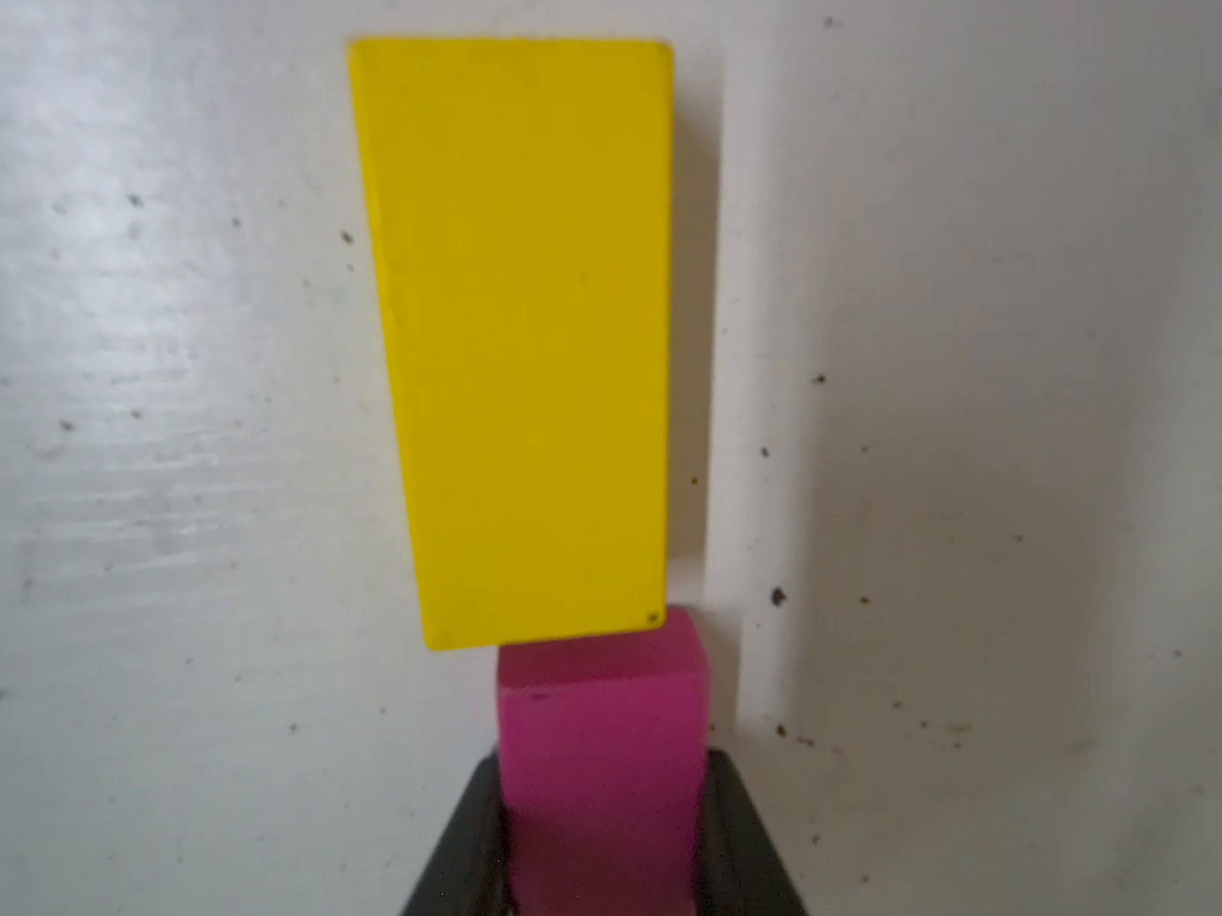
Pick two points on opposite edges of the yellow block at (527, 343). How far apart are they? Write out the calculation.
Physical size: about 3.1 cm
Endpoints: (385, 343), (668, 343)
Apparent size = 668 - 385 = 283 px
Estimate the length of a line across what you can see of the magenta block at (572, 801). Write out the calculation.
Physical size: about 2.7 cm
Endpoints: (505, 801), (698, 801)
Apparent size = 698 - 505 = 193 px
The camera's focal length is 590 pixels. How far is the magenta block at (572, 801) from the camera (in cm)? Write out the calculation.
Depth = focal length * physical size / apparent size = 590 * 2.7 / 193 = 8.3 cm
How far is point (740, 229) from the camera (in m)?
0.079
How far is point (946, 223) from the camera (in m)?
0.083
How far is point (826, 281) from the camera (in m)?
0.083
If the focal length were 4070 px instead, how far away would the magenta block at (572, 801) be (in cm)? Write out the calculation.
Depth = focal length * physical size / apparent size = 4070 * 2.7 / 193 = 56.9 cm
